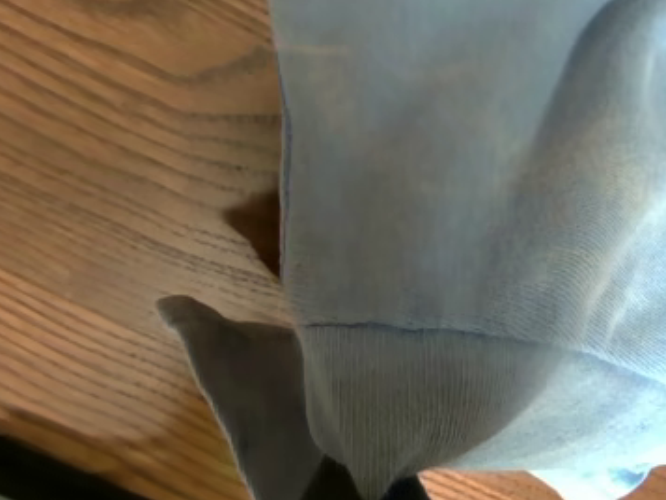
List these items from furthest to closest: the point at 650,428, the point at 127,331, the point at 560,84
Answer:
the point at 127,331 → the point at 650,428 → the point at 560,84

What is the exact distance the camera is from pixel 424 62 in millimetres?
188

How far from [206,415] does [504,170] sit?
15.5 cm

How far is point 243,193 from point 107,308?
0.247 ft

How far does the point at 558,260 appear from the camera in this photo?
0.629 feet

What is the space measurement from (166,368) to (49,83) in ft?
0.372

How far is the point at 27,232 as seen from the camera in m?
0.230

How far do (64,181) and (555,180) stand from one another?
0.168 metres

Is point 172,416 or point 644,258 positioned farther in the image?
point 172,416

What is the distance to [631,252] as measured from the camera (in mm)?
193

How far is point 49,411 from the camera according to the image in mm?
264

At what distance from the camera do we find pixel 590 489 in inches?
9.28

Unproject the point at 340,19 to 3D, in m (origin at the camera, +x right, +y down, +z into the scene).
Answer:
(0.003, -0.070, 0.186)

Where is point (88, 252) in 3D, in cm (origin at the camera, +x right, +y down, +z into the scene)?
(-9.0, 0.1, 23.0)

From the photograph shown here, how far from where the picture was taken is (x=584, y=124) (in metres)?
0.184

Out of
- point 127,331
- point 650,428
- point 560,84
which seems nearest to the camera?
point 560,84

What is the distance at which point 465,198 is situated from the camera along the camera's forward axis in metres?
0.196

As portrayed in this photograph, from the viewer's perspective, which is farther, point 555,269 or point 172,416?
point 172,416

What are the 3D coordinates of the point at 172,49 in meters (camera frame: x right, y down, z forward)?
(-0.050, -0.063, 0.195)

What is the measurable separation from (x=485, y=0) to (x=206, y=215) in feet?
0.379

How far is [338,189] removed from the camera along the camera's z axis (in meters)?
0.203

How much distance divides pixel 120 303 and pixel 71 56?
0.090 m

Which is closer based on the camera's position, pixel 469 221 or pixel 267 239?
pixel 469 221
